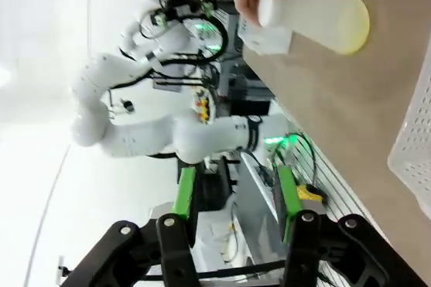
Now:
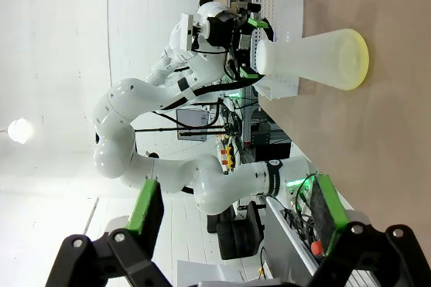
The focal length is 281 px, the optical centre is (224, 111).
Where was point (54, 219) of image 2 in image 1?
[26, 167]
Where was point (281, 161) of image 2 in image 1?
[261, 117]
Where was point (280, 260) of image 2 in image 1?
[252, 216]
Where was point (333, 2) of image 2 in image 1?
out of view
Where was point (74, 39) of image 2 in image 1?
out of view
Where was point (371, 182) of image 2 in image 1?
[357, 147]
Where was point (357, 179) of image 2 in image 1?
[343, 142]
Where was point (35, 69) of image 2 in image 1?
[14, 13]
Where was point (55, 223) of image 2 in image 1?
[27, 171]
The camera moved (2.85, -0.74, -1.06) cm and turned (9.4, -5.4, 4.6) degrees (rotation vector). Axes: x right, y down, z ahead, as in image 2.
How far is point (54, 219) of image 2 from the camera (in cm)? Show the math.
In image 1: (26, 167)
Lens distortion: too large to triangulate
Depth ~ 312.3 cm
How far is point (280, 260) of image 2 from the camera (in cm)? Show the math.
In image 1: (252, 216)
Lens distortion: too large to triangulate
Depth ~ 103.4 cm
